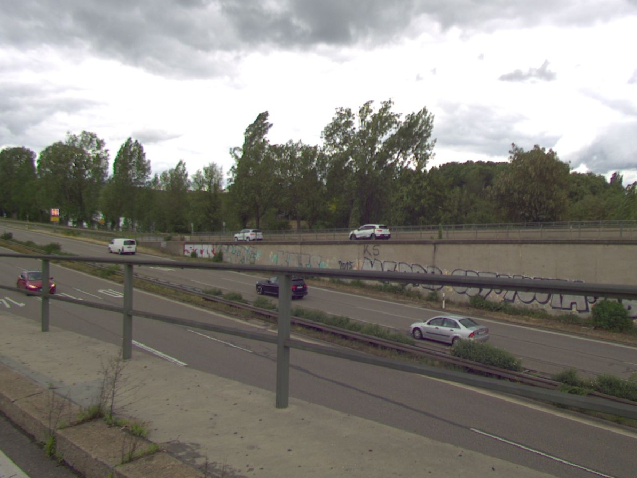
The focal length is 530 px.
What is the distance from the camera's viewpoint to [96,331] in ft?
94.8

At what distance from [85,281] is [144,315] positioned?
1706 cm

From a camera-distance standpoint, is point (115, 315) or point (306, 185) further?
point (306, 185)

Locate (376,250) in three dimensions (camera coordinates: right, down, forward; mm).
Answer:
(4905, 930, 44811)

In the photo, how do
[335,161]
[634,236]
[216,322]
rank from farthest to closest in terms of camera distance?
1. [335,161]
2. [634,236]
3. [216,322]

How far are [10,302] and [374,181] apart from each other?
36.4 meters

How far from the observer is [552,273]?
110 ft

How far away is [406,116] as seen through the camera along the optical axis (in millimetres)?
62479

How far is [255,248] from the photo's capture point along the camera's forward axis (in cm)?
5839

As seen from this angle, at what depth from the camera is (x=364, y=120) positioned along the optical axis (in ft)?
226

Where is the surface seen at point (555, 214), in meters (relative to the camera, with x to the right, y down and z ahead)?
(19.70, -1.93, 42.58)

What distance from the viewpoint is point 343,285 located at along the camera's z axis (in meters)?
47.5

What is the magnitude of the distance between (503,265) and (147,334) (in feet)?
75.4

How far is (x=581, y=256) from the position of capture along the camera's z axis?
31.9 meters

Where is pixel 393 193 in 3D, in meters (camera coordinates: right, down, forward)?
(9.24, -5.42, 64.18)

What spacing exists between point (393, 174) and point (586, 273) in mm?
32898

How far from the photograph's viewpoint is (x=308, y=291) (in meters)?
38.3

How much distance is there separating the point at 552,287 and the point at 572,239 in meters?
7.19

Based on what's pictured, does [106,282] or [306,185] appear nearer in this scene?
[106,282]

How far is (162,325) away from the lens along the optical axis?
3111cm

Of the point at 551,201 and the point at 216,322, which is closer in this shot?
the point at 216,322

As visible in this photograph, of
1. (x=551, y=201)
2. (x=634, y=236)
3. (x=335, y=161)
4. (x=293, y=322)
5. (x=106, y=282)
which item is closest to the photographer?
(x=293, y=322)

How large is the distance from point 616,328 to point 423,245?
15.1m
